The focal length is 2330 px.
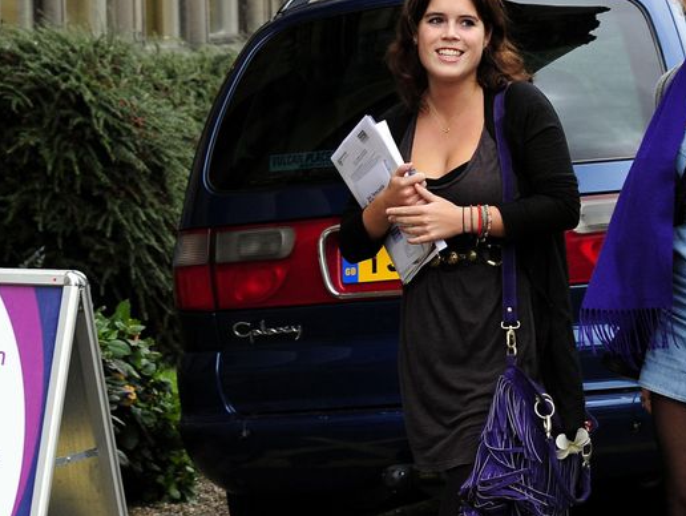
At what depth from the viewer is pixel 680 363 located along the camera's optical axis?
5.09 meters

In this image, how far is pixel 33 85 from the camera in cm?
1115

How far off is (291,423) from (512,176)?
1.90m

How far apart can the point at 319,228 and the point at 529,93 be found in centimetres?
175

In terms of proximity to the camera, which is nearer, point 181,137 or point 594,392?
point 594,392

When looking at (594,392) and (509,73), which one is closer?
(509,73)

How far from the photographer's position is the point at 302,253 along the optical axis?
7062 mm

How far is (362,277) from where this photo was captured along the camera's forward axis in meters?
6.99

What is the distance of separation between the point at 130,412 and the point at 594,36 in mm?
2760

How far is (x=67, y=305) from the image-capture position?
563 cm

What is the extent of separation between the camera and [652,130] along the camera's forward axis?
16.8 ft

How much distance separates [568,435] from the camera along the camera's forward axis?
5.30 metres

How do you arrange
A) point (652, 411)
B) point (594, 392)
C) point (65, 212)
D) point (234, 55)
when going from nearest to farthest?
point (652, 411)
point (594, 392)
point (65, 212)
point (234, 55)

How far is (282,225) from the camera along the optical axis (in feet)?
23.3

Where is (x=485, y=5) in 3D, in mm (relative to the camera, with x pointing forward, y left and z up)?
(5379, -329, 580)

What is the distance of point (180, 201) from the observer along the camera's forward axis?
1123 centimetres

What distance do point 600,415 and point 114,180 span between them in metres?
4.74

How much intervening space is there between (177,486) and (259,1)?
6.61 m

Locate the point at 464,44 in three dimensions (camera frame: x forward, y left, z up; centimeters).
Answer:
(534, -28, 49)

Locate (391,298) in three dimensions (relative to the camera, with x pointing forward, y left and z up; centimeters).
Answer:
(695, -14, -12)

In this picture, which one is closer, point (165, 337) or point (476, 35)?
point (476, 35)

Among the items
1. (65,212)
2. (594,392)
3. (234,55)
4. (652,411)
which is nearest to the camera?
(652,411)

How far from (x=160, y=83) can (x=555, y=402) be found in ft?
22.0
